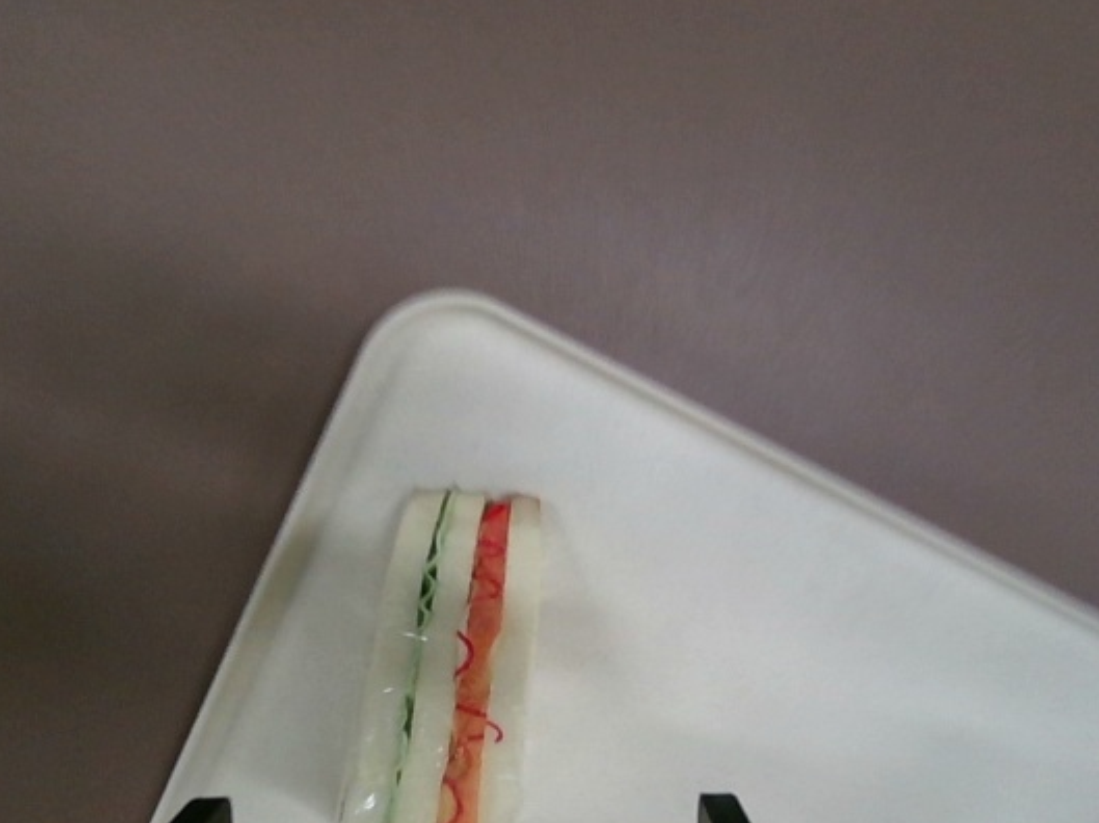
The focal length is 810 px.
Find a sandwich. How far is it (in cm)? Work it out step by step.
Pixel: (439, 732)
Edge pixels: (359, 727), (524, 746)
Size in pixels = √((524 − 359)² + (746 − 727)²) = 166 px
Physical size ≈ 5.3 cm
Distance from the camera = focal length × physical size / size in pixels = 810 × 5.3 / 166 = 25.9 cm
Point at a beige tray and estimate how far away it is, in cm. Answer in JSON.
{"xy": [782, 605], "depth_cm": 30.0}
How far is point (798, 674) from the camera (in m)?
0.305
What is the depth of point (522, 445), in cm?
28.2
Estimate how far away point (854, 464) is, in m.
0.293
